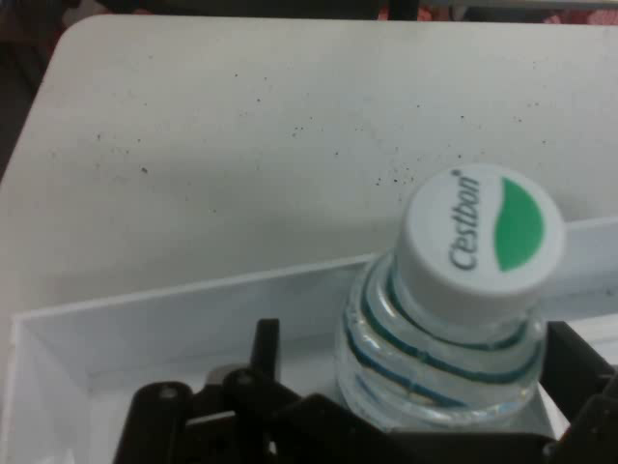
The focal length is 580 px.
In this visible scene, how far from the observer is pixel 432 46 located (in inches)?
17.00

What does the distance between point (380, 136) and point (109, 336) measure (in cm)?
21.4

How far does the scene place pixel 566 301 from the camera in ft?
1.05

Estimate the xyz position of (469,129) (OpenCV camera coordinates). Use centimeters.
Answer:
(10.7, -6.8, 39.0)

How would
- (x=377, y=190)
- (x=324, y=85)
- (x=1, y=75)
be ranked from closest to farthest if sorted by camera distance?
(x=377, y=190) < (x=324, y=85) < (x=1, y=75)

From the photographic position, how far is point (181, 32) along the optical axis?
453 mm

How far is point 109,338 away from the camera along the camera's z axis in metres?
0.28

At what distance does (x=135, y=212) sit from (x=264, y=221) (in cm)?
8.2

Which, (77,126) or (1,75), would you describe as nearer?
(77,126)

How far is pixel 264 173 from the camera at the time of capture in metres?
0.38

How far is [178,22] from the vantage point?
1.505 feet

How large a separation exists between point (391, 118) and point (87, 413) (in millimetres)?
259

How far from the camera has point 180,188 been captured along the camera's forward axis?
0.38 meters

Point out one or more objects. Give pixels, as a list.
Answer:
- water bottle (478,231)

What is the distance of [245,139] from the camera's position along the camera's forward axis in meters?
0.40

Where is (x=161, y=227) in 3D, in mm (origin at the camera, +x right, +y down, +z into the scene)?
(-91, -2, 362)

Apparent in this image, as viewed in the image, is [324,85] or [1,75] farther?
[1,75]

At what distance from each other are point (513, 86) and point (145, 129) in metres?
0.26
